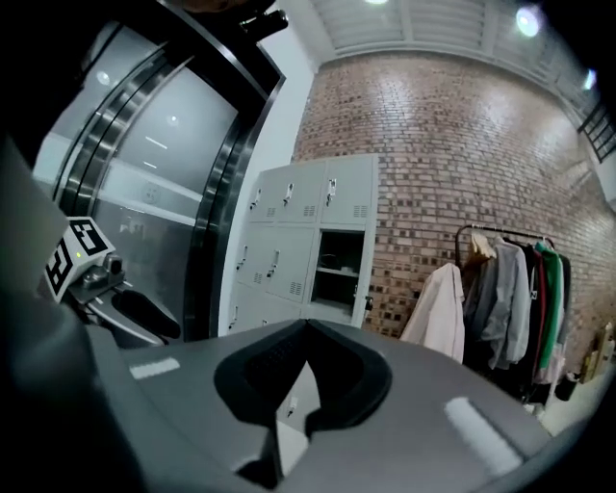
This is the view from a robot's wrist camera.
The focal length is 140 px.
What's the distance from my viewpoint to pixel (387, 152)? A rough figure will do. Maybe 111 cm.
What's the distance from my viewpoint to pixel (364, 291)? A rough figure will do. Maybe 64 cm.
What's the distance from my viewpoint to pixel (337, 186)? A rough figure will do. Maybe 79 cm.
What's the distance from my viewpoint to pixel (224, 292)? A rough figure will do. Maybe 95 cm.
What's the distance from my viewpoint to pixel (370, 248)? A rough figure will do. Maybe 66 cm.
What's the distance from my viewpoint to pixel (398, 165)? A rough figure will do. Maybe 105 cm.
